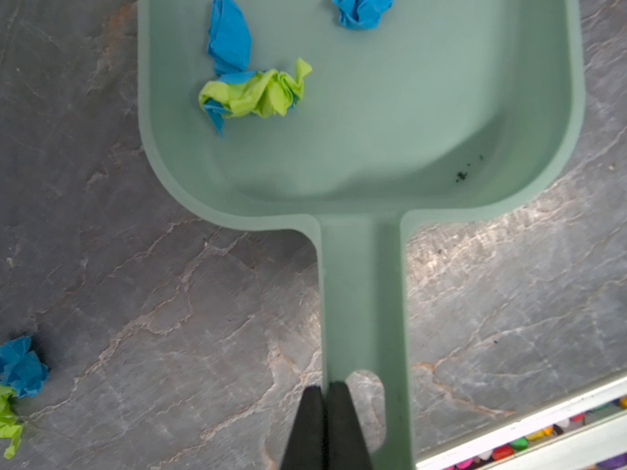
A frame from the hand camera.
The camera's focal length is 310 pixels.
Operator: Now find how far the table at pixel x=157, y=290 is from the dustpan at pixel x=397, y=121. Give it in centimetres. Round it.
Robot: 14 centimetres
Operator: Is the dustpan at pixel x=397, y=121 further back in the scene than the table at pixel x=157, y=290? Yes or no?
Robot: No.
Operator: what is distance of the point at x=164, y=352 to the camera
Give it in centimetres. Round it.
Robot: Roughly 17 centimetres from the viewpoint.
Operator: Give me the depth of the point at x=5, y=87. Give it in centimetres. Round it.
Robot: Looks like 15 centimetres.
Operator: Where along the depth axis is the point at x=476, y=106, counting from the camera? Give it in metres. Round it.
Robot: The camera is 0.12 metres from the point at x=476, y=106.
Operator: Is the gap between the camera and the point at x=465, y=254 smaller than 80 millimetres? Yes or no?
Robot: No.
